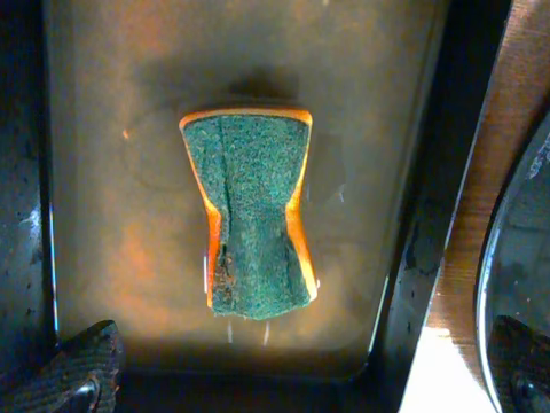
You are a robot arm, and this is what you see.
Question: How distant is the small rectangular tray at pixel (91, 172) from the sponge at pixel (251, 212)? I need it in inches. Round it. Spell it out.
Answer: three inches

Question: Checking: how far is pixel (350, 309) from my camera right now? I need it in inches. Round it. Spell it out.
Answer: eight inches

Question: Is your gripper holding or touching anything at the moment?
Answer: No, my gripper doesn't appear to be holding anything.

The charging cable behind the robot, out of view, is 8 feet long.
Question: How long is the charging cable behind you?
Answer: 8 feet

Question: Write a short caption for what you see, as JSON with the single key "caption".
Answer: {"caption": "A green and orange sponge lying in a dark rectangular tray on a wooden surface"}

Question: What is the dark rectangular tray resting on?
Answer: A wooden surface

